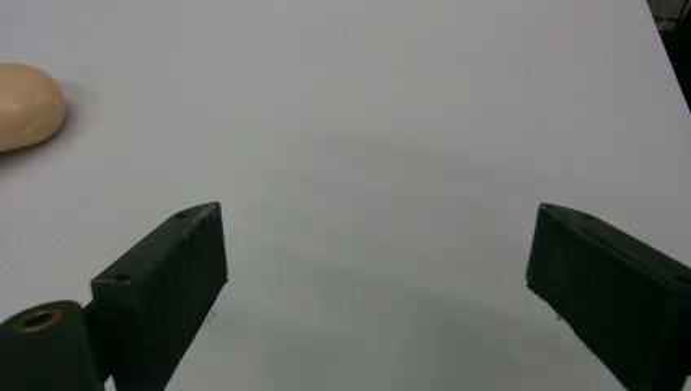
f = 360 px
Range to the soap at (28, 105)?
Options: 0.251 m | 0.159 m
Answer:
0.159 m
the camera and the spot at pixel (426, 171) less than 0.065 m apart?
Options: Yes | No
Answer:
No
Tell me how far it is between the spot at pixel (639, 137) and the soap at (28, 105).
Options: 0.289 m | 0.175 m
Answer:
0.289 m
